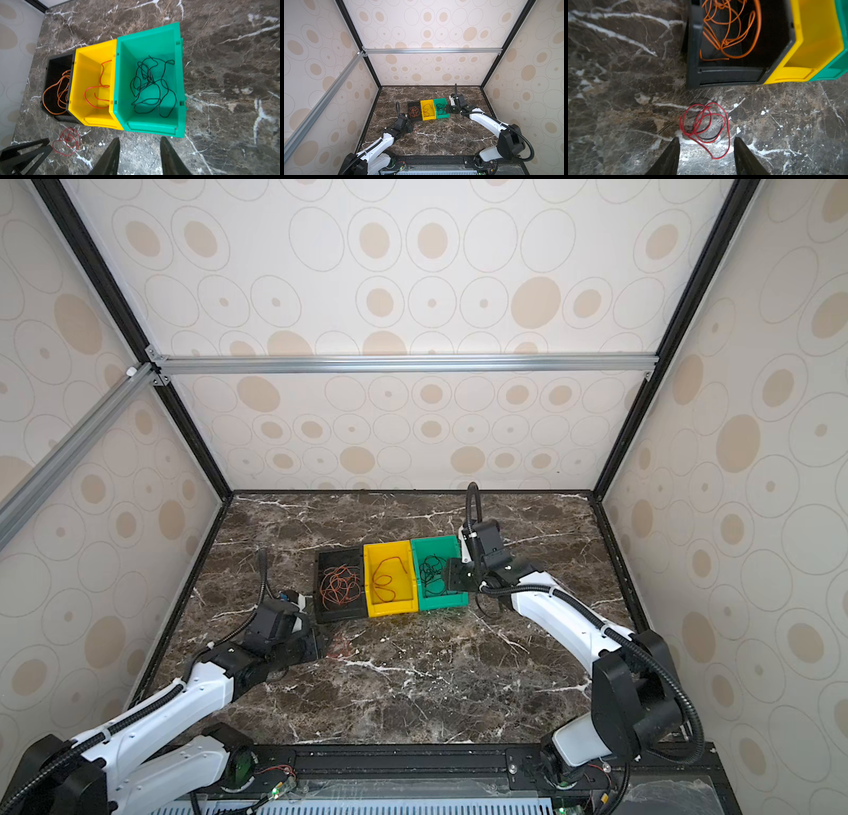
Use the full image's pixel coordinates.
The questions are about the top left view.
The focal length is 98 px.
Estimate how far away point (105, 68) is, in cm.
30.0
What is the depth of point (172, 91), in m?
0.216
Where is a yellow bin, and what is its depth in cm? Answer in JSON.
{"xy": [90, 49], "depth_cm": 23.2}
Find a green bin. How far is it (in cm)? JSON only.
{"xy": [180, 76], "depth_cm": 14.7}
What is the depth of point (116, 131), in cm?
25.8
